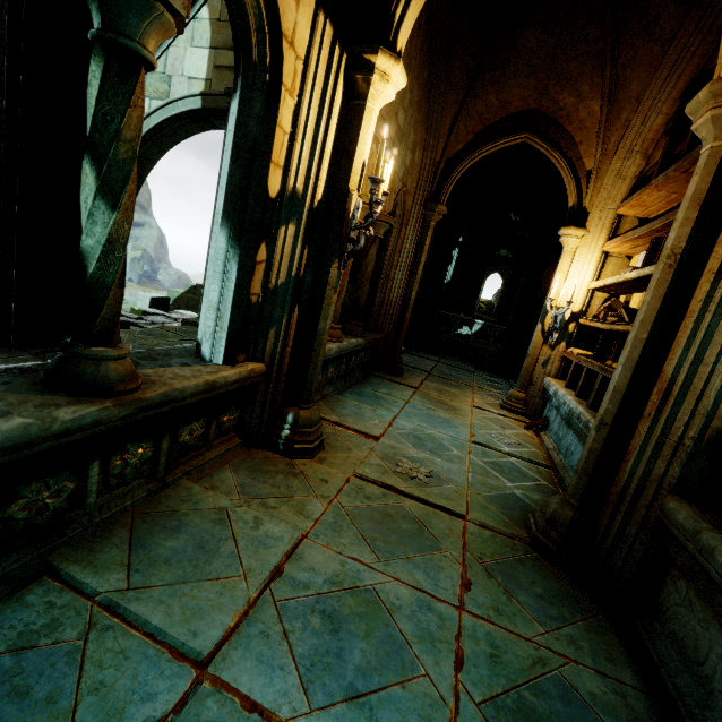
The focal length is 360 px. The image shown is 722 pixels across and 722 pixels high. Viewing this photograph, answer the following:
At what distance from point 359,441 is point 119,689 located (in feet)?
9.06

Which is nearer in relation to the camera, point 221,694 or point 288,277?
point 221,694

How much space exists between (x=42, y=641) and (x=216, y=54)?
31.0 feet

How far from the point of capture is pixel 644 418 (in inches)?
95.6

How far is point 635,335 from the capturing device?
8.10 ft

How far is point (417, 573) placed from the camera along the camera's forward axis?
2231mm

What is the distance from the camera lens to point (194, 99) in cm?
754

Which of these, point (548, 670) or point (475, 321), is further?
point (475, 321)

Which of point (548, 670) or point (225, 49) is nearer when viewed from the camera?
point (548, 670)

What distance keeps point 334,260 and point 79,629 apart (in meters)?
2.64

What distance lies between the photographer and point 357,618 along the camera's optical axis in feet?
6.02

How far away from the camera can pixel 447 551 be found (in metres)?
2.49

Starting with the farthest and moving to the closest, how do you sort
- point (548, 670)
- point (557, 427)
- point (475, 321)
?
point (475, 321) → point (557, 427) → point (548, 670)

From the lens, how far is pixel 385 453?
12.0ft

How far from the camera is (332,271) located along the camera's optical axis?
9.94 ft

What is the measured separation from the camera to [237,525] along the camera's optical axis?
2.20 metres

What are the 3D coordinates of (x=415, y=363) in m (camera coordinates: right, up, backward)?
(1.34, -0.07, -8.83)

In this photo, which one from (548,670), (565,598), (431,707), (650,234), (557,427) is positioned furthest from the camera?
(557,427)

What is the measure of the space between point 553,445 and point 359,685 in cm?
435

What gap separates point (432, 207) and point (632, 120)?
9.49ft

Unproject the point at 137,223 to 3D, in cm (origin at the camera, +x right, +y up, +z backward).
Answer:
(-3846, 2364, -6241)

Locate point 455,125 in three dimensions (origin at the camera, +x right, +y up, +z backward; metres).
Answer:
(1.57, 3.92, -6.03)

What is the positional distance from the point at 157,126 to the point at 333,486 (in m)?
9.01
